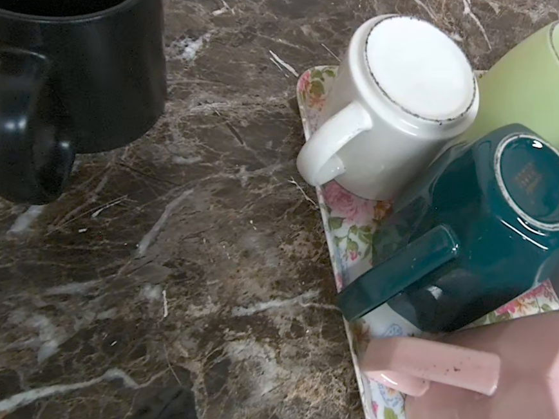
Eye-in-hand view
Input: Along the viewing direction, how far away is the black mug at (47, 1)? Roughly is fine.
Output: 10 inches.
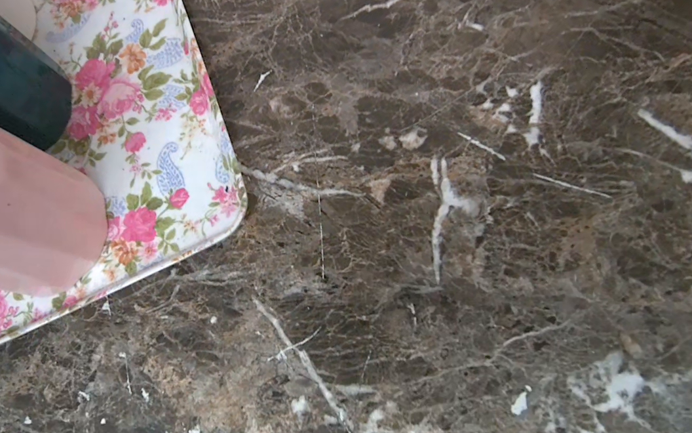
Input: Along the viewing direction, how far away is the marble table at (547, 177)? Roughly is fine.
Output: 10 inches.
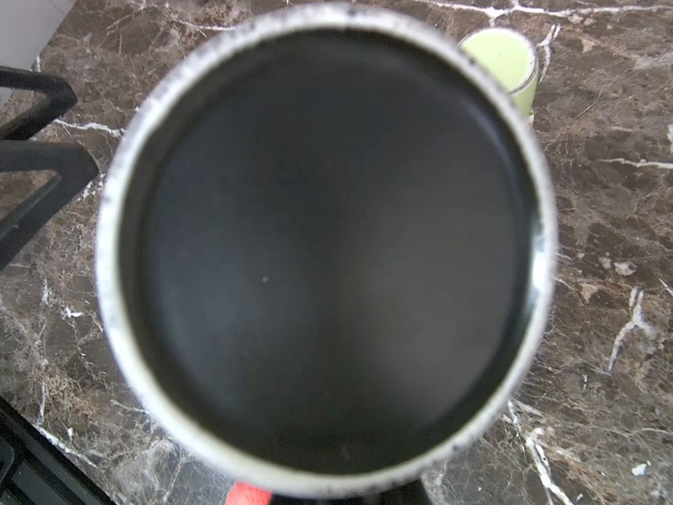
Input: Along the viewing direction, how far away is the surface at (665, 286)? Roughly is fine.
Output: 10 inches.
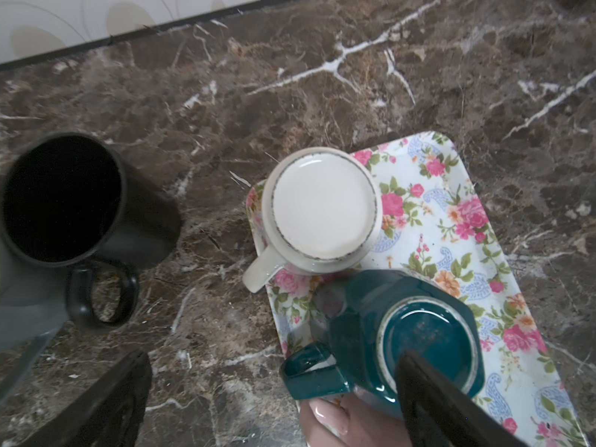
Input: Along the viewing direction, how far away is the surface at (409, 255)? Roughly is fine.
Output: 10 inches.
